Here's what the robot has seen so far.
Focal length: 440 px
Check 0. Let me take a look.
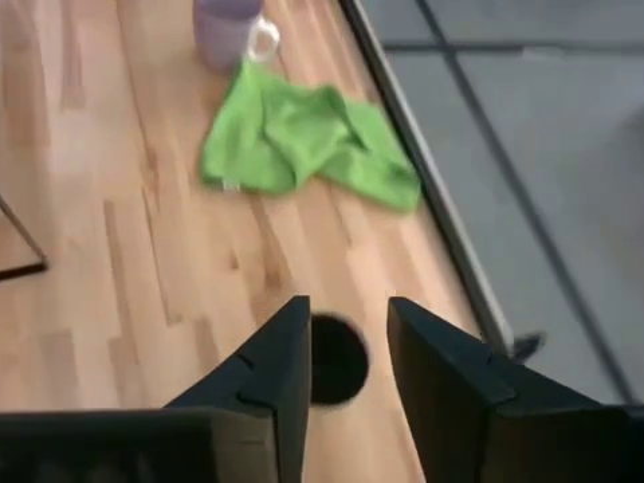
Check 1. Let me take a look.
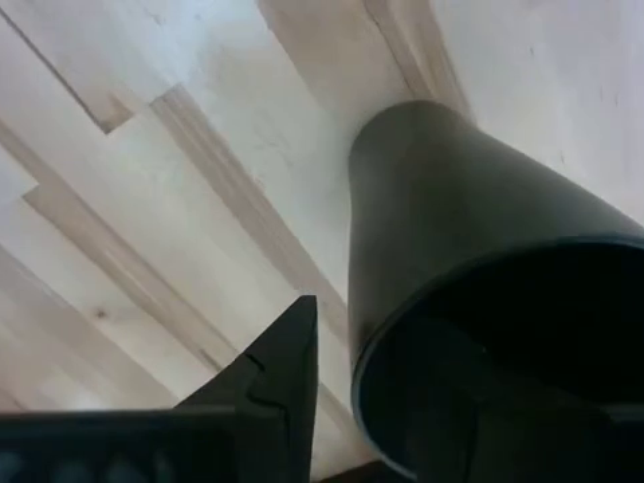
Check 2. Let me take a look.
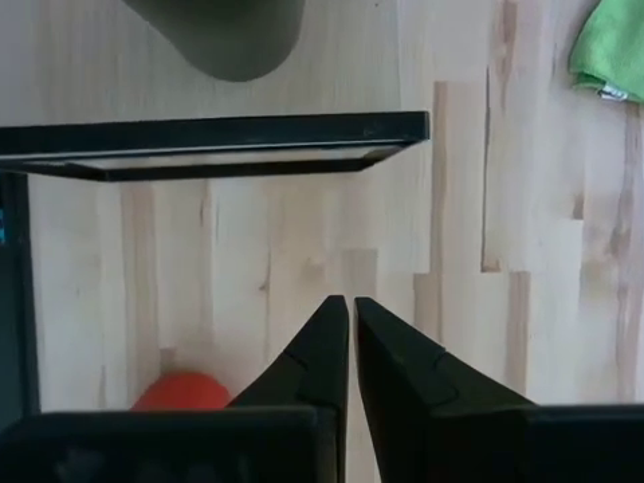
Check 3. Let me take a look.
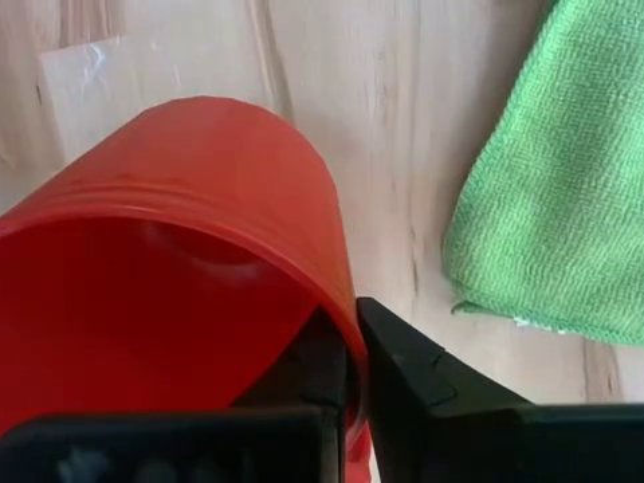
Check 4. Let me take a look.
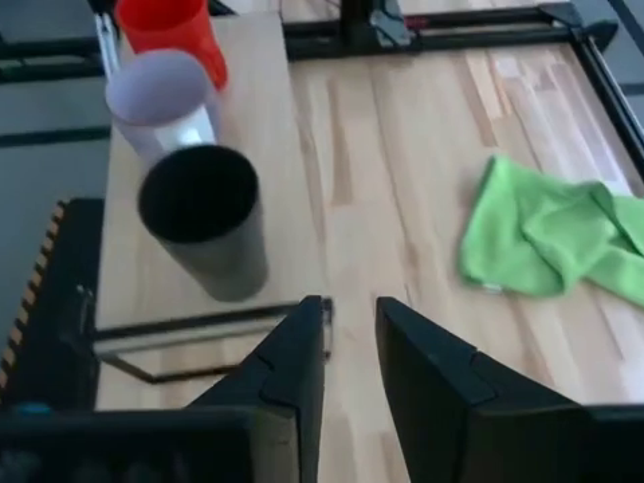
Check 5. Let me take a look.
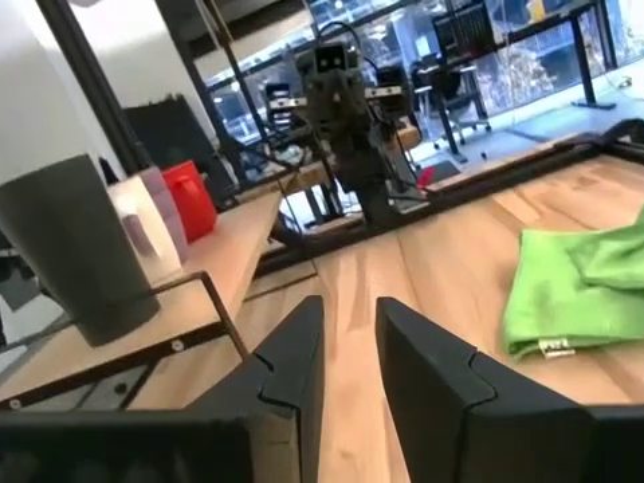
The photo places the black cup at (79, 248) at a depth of 0.291 m.
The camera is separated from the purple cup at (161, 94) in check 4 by 0.386 m.
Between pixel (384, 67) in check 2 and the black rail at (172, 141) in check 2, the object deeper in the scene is pixel (384, 67) in check 2.
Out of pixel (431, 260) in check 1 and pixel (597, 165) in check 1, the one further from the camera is pixel (597, 165) in check 1.
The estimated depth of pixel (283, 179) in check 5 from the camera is 1.839 m.
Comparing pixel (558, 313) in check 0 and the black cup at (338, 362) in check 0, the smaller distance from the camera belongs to the black cup at (338, 362) in check 0.
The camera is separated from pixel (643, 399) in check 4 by 0.478 m.
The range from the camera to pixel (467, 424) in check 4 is 0.062 m.
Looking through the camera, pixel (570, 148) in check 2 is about 0.361 m away.
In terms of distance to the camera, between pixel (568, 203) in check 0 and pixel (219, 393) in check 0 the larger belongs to pixel (568, 203) in check 0.
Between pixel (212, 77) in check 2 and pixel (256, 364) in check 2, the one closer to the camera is pixel (212, 77) in check 2.
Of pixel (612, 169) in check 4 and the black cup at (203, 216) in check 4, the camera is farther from pixel (612, 169) in check 4.
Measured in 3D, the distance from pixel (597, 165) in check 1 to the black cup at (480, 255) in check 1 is 0.165 m.
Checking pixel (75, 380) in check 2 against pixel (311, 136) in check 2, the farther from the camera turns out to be pixel (75, 380) in check 2.
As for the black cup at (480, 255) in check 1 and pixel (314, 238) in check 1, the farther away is pixel (314, 238) in check 1.
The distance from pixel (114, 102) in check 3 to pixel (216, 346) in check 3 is 0.116 m.
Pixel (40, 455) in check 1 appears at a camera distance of 0.035 m.
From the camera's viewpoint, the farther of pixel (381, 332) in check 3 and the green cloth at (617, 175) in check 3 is the green cloth at (617, 175) in check 3.
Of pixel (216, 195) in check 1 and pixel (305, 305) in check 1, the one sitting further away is pixel (216, 195) in check 1.
